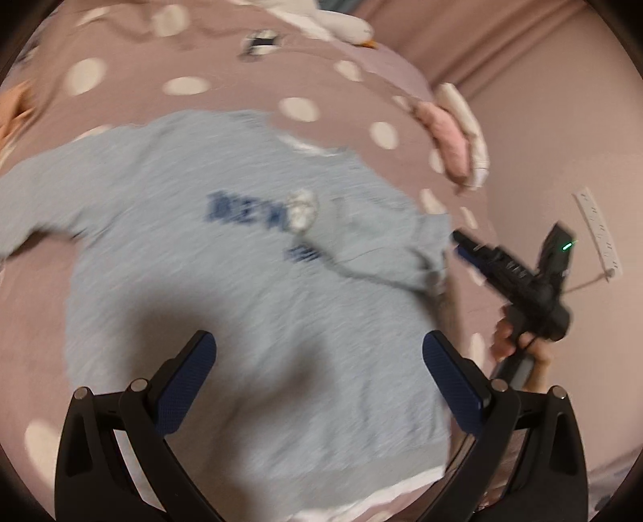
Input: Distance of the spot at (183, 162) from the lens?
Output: Depth: 21.3 cm.
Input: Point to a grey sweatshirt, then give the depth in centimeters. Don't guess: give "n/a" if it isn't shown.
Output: (249, 297), 20.0 cm
